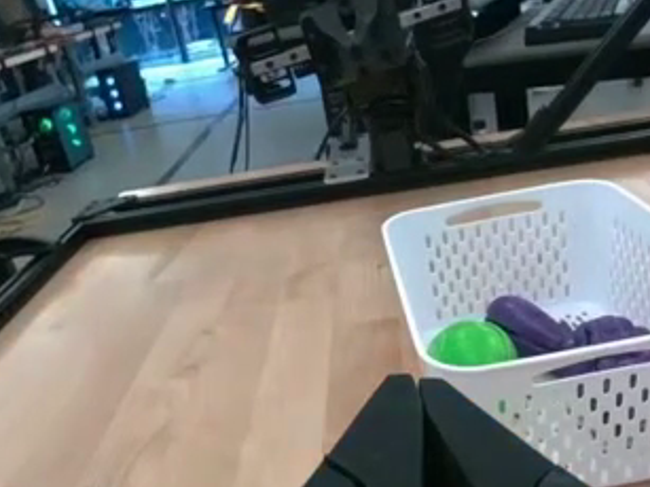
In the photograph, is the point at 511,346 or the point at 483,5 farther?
the point at 483,5

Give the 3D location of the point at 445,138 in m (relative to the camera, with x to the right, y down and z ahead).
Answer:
(0.135, -0.116, 0.768)

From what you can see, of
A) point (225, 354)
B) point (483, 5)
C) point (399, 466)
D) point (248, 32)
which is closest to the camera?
point (399, 466)

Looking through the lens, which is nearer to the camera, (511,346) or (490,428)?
(490,428)

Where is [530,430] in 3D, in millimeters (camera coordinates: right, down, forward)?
(86, 79, 279)

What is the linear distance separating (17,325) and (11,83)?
3.901m

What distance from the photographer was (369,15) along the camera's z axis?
1.689ft

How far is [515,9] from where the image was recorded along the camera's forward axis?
1.289m

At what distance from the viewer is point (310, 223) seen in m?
0.693

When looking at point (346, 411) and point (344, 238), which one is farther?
point (344, 238)

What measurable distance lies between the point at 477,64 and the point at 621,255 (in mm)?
663

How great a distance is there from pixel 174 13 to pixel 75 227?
4.012 metres

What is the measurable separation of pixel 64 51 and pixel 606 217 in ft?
14.186

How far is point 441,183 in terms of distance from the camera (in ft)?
2.357

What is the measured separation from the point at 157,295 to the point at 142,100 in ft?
14.411

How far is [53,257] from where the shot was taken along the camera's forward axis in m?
0.710

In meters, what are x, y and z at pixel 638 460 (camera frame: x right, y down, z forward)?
(0.137, 0.094, 0.285)

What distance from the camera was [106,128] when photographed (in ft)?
16.502

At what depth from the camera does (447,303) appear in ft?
1.456

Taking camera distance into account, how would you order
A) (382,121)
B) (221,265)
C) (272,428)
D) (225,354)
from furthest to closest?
1. (382,121)
2. (221,265)
3. (225,354)
4. (272,428)

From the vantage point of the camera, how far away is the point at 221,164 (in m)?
3.497

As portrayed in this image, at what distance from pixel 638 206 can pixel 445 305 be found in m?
0.133

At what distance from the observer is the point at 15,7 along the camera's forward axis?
3999 millimetres
